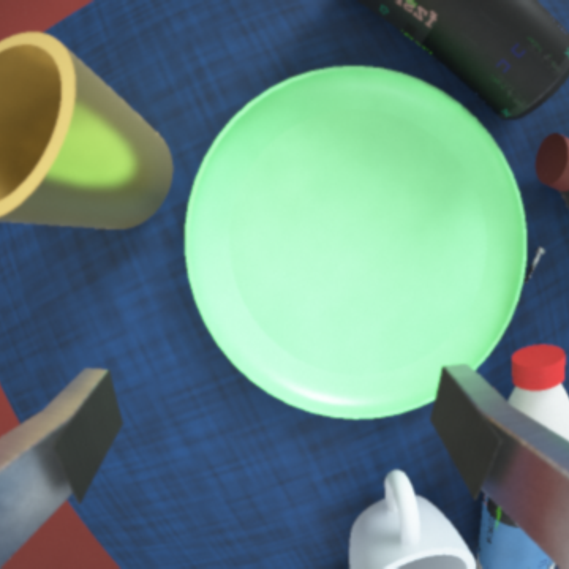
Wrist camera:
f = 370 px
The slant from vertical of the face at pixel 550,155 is 0 deg.
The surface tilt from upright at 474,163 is 65 deg.
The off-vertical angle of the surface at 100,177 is 0 deg.
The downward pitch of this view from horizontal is 84 deg.
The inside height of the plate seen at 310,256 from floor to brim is 1.4 cm.
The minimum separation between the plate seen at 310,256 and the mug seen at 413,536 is 3.1 cm.
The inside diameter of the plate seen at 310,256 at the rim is 17.2 cm.
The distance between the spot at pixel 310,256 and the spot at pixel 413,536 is 15.1 cm.
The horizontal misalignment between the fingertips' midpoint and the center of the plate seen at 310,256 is 6.7 cm.
